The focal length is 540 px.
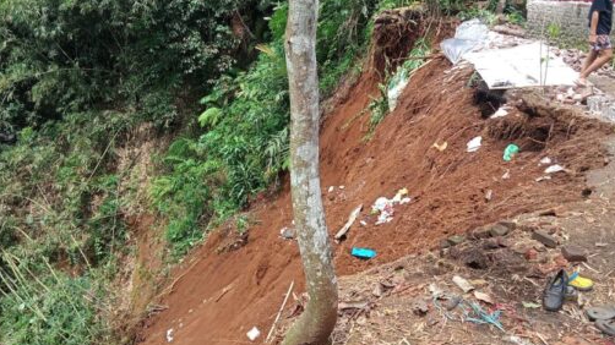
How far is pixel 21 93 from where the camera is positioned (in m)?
11.0

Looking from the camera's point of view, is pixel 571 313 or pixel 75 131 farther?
pixel 75 131

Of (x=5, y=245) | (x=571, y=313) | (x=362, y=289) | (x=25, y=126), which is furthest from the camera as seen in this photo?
(x=25, y=126)

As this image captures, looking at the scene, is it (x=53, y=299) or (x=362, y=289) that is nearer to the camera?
(x=362, y=289)

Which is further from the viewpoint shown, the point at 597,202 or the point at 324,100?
the point at 324,100

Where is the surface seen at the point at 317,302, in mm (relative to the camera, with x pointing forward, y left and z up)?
(2863, -56, -699)

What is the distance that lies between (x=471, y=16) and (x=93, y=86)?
7113 millimetres

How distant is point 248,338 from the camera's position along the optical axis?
4.23m

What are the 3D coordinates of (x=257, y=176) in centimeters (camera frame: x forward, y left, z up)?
(755, 69, -6)

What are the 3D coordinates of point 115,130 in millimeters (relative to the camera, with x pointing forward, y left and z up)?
(10124, 3582, 789)

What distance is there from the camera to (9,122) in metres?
10.8

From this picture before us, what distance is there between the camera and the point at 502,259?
3325mm

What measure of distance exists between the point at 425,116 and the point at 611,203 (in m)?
2.53

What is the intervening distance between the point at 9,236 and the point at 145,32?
417cm

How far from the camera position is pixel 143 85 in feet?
33.4

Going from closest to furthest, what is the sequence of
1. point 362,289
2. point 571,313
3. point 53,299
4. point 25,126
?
point 571,313, point 362,289, point 53,299, point 25,126

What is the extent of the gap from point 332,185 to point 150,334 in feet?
9.28

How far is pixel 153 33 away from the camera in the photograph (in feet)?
31.7

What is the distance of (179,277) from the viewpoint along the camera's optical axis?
274 inches

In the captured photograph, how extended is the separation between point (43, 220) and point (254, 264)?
16.3 feet

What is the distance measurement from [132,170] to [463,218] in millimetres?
7227

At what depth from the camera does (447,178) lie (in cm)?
491

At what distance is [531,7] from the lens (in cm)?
829
